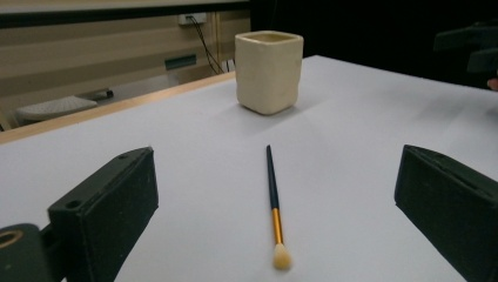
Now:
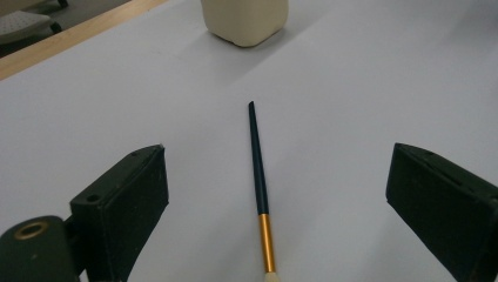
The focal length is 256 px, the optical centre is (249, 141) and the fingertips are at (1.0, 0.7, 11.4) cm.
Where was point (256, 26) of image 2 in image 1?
[275, 99]
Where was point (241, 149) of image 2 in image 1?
[259, 173]
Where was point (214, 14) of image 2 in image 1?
[245, 90]
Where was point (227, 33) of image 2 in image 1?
[253, 103]
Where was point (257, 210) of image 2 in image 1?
[270, 208]
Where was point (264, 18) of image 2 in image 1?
[281, 95]
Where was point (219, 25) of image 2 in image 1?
[247, 97]
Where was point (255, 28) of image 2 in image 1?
[274, 100]
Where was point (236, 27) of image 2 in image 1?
[260, 97]
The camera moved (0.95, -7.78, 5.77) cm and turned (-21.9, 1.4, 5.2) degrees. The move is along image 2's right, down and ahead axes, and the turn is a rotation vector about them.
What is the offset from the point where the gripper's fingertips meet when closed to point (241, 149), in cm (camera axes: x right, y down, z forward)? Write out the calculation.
Same point in image 1: (259, 173)
Lens distortion: small
With the camera's turn undone = (259, 173) rotated by (21.9, -1.4, -5.2) degrees = (251, 73)
Parallax in y = 73 - 149 = -76 px
Pixels from centre = 73 - 141 = -68 px
Depth = (focal length * move down - pixels from centre * move ahead) / parallax = (256 * (-7.78) - (-68) * 5.77) / (-76) = (-1991.68 - (-392.36)) / (-76) = -1599.32 / (-76) = 21.0 cm
Right of the camera = (x - centre x) * depth / focal length = (241 - 249) * 21.0 / 256 = -0.7 cm
Down from the camera = (y - centre y) * depth / focal length = (149 - 141) * 21.0 / 256 = 0.7 cm
Offset = (right, down, depth) - fingertips = (-0.7, 0.7, 21.0) - (1.0, 0.7, 11.4) = (-1.7, 0.0, 9.6) cm
Between the fingers? no
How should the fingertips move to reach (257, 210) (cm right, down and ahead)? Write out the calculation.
Same point in image 1: (270, 208)
Lens distortion: small
With the camera's turn undone = (270, 208) rotated by (21.9, -1.4, -5.2) degrees = (265, 107)
Parallax in y = 107 - 210 = -103 px
Pixels from centre = 107 - 141 = -34 px
Depth = (focal length * move down - pixels from centre * move ahead) / parallax = (256 * (-7.78) - (-34) * 5.77) / (-103) = (-1991.68 - (-196.18)) / (-103) = -1795.5 / (-103) = 17.4 cm
Right of the camera = (x - centre x) * depth / focal length = (257 - 249) * 17.4 / 256 = 0.5 cm
Down from the camera = (y - centre y) * depth / focal length = (210 - 141) * 17.4 / 256 = 4.7 cm
Offset = (right, down, depth) - fingertips = (0.5, 4.7, 17.4) - (1.0, 0.7, 11.4) = (-0.5, 4.0, 6.0) cm
Between the fingers? no
